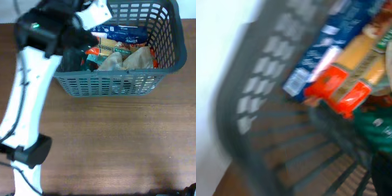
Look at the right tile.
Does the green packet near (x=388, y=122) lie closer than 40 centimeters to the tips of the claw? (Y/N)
Y
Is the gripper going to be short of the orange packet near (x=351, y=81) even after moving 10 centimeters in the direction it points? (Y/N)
Y
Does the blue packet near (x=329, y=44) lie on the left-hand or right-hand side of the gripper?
The answer is right.
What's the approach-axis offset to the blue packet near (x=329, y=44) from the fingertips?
Still 24.9 centimeters.
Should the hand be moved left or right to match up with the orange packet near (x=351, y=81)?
Going by the photo, right.
